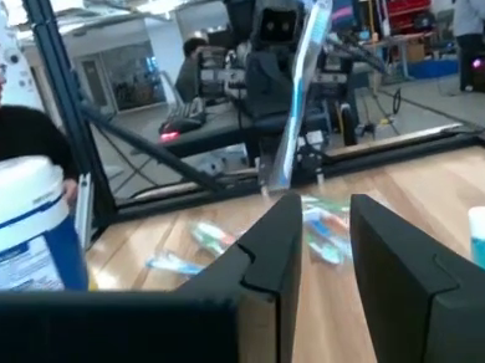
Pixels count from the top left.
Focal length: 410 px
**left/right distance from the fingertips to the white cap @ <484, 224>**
Right by 15.4cm

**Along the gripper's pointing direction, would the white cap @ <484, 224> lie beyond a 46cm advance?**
No

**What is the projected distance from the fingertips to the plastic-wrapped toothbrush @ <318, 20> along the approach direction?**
Approximately 28.2cm

